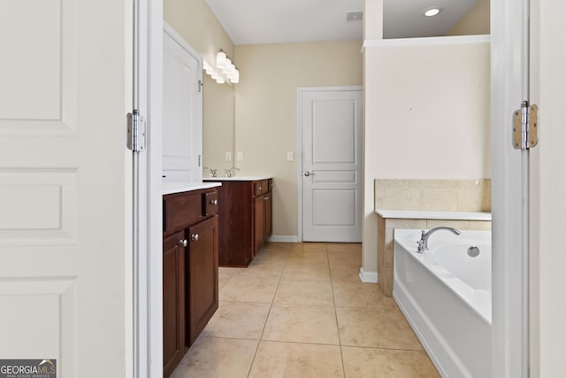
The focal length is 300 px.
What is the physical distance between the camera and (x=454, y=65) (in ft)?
8.22

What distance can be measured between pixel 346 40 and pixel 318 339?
3.61 metres

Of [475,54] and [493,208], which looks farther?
[475,54]

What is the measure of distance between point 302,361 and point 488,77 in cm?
262

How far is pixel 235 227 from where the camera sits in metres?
2.89

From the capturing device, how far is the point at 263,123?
4.02 meters

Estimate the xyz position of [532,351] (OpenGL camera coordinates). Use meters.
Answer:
(0.47, -0.31, -0.56)

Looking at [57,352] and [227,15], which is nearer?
[57,352]

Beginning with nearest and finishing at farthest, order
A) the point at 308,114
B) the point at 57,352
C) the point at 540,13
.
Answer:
the point at 540,13
the point at 57,352
the point at 308,114

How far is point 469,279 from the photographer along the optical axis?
6.89ft

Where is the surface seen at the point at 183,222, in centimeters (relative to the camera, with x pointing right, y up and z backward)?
(-44, -15, -130)

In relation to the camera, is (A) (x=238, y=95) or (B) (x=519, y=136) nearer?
(B) (x=519, y=136)

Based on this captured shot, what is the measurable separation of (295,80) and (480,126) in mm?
2289

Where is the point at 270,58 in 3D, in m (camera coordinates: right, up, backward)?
(-0.17, 1.75, -4.01)

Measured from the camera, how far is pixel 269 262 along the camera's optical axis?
3.12 metres

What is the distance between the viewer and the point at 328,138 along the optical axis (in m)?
3.96

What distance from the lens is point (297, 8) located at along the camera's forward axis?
3174 millimetres

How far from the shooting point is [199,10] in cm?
271

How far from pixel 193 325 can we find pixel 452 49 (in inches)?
111

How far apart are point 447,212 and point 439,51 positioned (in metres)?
1.35

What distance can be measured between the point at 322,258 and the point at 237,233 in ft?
3.34

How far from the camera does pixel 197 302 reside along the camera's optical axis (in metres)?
1.45

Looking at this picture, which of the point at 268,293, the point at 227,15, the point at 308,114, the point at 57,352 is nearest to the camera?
the point at 57,352
